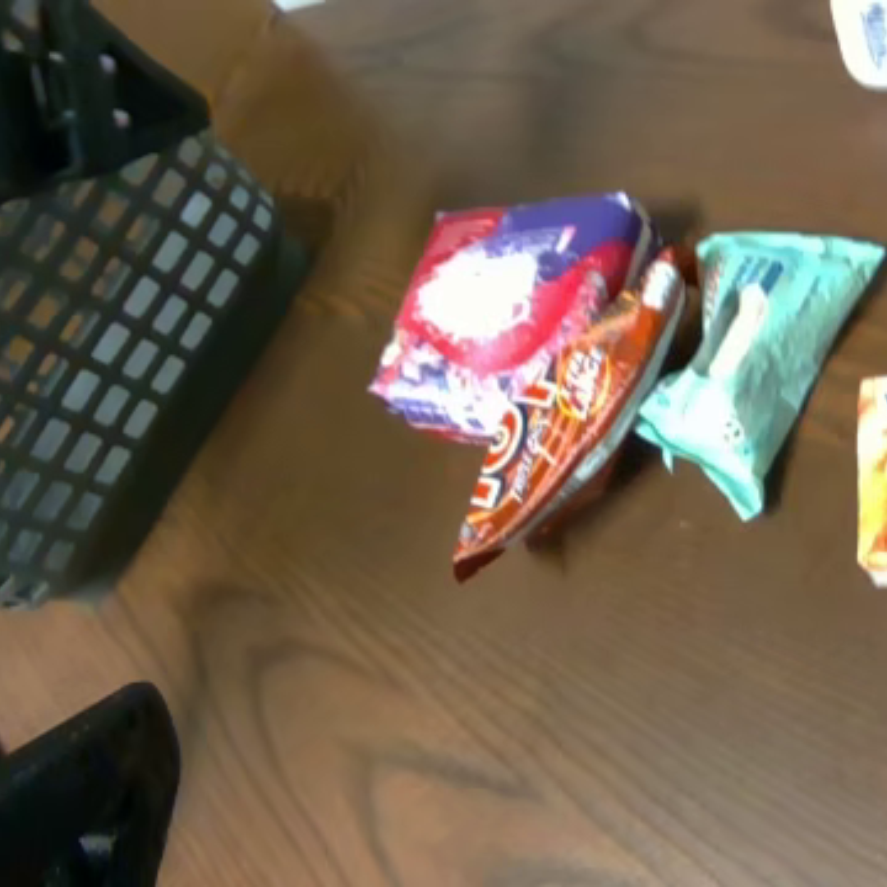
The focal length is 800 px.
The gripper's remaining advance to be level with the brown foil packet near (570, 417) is 23.5 centimetres.
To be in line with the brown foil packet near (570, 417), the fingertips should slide 0.5 centimetres to the right.
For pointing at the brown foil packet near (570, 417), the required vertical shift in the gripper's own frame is down.
